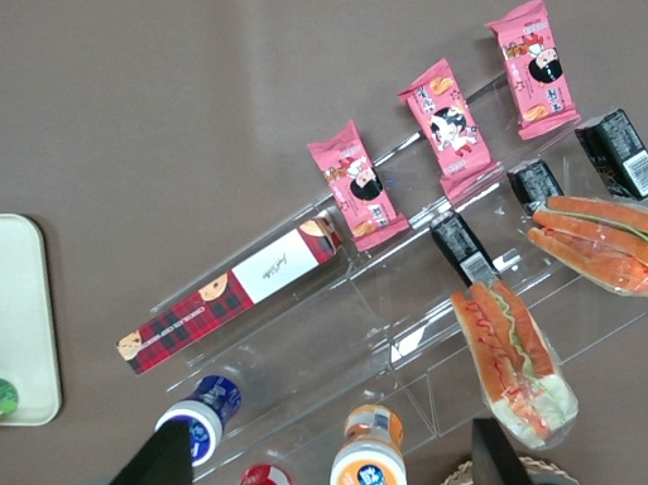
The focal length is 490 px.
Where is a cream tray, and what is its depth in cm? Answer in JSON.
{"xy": [1, 308], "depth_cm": 59.8}
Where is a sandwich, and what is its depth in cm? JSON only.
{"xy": [620, 248], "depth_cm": 30.7}
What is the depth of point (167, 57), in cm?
54.6
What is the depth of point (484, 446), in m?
0.121
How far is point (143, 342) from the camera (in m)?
0.472
